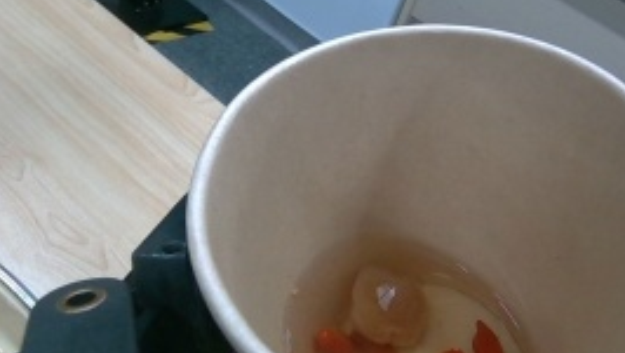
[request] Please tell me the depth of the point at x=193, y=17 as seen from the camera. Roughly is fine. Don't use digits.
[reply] Sixty-nine inches.
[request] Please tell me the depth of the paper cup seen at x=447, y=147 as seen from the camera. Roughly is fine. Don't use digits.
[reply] Four inches.
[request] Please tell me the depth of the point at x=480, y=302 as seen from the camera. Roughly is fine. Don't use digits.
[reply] Five inches.
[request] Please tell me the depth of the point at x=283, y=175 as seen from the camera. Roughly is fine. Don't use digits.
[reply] Four inches.
